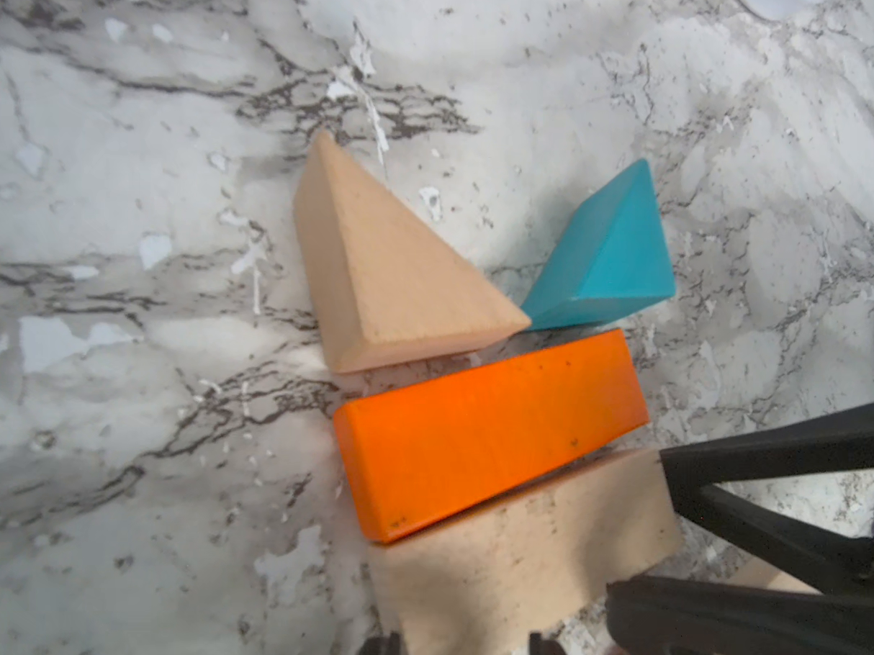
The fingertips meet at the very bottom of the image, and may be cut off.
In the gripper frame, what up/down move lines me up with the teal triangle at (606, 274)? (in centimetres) 5.4 cm up
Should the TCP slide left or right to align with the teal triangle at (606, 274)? right
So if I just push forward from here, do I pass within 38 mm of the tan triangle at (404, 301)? no
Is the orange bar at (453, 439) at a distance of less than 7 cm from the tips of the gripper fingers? yes
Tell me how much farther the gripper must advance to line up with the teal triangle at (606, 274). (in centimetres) around 6.0 cm
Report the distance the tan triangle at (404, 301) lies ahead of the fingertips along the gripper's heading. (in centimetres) around 2.9 cm
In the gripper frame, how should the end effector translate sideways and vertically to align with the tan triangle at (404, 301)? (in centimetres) 1.0 cm left, 5.8 cm up
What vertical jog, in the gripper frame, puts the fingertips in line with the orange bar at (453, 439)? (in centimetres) 2.6 cm up
